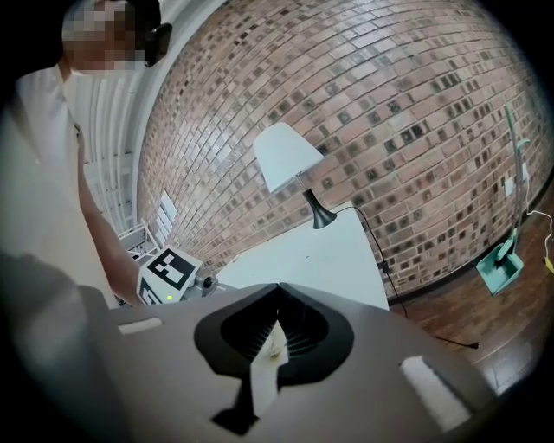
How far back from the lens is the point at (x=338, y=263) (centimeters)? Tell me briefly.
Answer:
The camera is separated from the point at (x=338, y=263) by 23.1 centimeters.
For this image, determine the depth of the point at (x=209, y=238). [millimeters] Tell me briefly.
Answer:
The depth of the point at (x=209, y=238) is 983 millimeters.
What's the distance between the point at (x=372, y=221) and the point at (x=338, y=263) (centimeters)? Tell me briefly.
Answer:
The point at (x=338, y=263) lies at a distance from the point at (x=372, y=221) of about 39.0 centimeters.
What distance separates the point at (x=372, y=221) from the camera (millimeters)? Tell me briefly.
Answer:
From the lens, the point at (x=372, y=221) is about 486 millimeters away.
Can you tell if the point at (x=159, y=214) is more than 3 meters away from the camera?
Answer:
no
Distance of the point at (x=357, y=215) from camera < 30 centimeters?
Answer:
no
